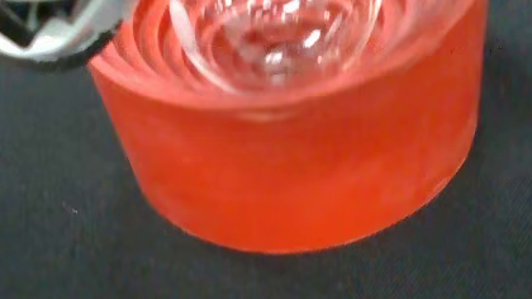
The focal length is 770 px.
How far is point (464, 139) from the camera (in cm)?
18.4
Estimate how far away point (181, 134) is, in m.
0.160
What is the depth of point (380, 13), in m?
0.176
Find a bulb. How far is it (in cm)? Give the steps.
Pixel: (274, 10)
Edges: (170, 13), (378, 13)
Size in the image = 378 − 170 = 208 px
True size ≈ 4.7 cm
Depth = focal length × true size / size in the image = 770 × 4.7 / 208 = 17.4 cm
